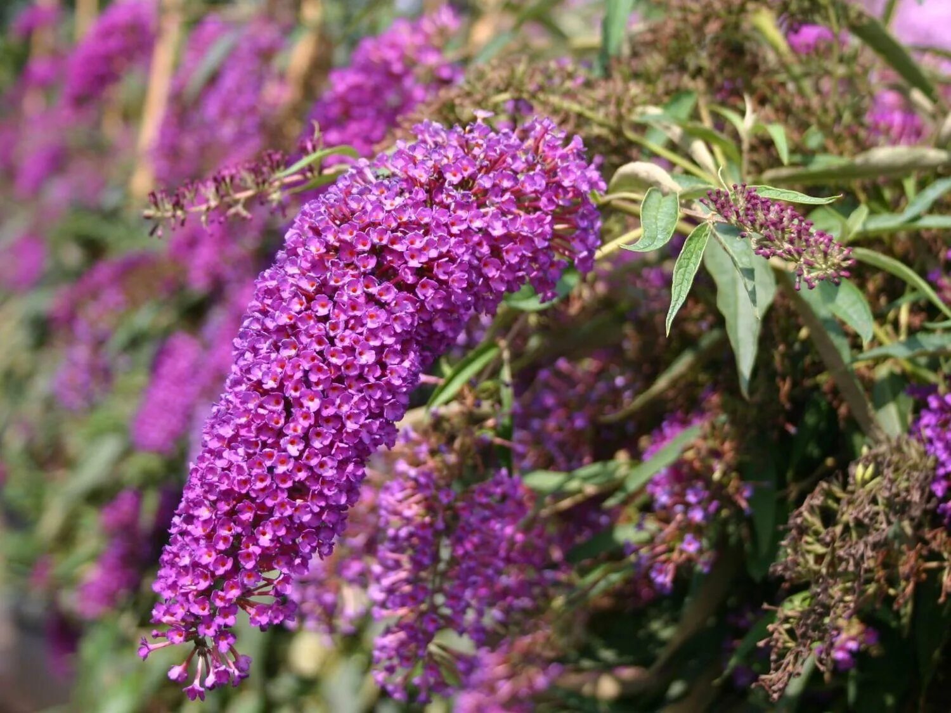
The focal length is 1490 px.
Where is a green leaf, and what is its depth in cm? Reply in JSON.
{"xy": [734, 313], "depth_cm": 47.1}
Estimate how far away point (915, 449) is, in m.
0.454
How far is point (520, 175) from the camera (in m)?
0.439
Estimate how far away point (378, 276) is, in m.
0.426
